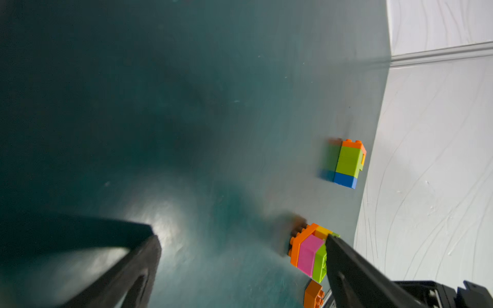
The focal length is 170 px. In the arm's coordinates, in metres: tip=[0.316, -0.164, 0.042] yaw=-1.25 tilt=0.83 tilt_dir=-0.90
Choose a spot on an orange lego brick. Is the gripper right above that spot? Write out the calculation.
Orange lego brick: at (296, 241)
Going straight down, the gripper lands at: (211, 221)
Error right in the picture ~ 0.116 m
Error up in the picture ~ -0.078 m
Picture right, in the arm's axes = (cos(yaw), sin(yaw)) = (cos(-1.25), sin(-1.25)) = (0.315, -0.949)
Picture up, in the arm's axes = (-sin(yaw), cos(yaw)) = (0.949, 0.315)
Move = error right * picture right + error up * picture up = 0.116 * (0.315, -0.949) + (-0.078) * (0.949, 0.315) = (-0.037, -0.135) m
Target = tip + move = (0.316, -0.164) + (-0.037, -0.135) = (0.279, -0.299) m
Distance to move = sqrt((-0.037)**2 + (-0.135)**2) = 0.140 m
Lined up (within 0.02 m)? 0.140 >= 0.02, so no
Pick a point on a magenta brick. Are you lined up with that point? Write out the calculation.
Magenta brick: at (312, 244)
Going straight down, the gripper lands at: (211, 221)
Error right in the picture ~ 0.127 m
Error up in the picture ~ -0.079 m
Picture right, in the arm's axes = (cos(yaw), sin(yaw)) = (cos(-1.25), sin(-1.25)) = (0.315, -0.949)
Picture up, in the arm's axes = (-sin(yaw), cos(yaw)) = (0.949, 0.315)
Move = error right * picture right + error up * picture up = 0.127 * (0.315, -0.949) + (-0.079) * (0.949, 0.315) = (-0.035, -0.145) m
Target = tip + move = (0.316, -0.164) + (-0.035, -0.145) = (0.281, -0.309) m
Distance to move = sqrt((-0.035)**2 + (-0.145)**2) = 0.149 m
Lined up (within 0.02 m)? 0.149 >= 0.02, so no
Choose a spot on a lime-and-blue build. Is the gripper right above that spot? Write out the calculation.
Lime-and-blue build: at (351, 154)
Going straight down, the gripper lands at: (211, 221)
Error right in the picture ~ 0.284 m
Error up in the picture ~ -0.004 m
Picture right, in the arm's axes = (cos(yaw), sin(yaw)) = (cos(-1.25), sin(-1.25)) = (0.315, -0.949)
Picture up, in the arm's axes = (-sin(yaw), cos(yaw)) = (0.949, 0.315)
Move = error right * picture right + error up * picture up = 0.284 * (0.315, -0.949) + (-0.004) * (0.949, 0.315) = (0.086, -0.271) m
Target = tip + move = (0.316, -0.164) + (0.086, -0.271) = (0.402, -0.435) m
Distance to move = sqrt(0.086**2 + (-0.271)**2) = 0.284 m
Lined up (within 0.02 m)? 0.284 >= 0.02, so no
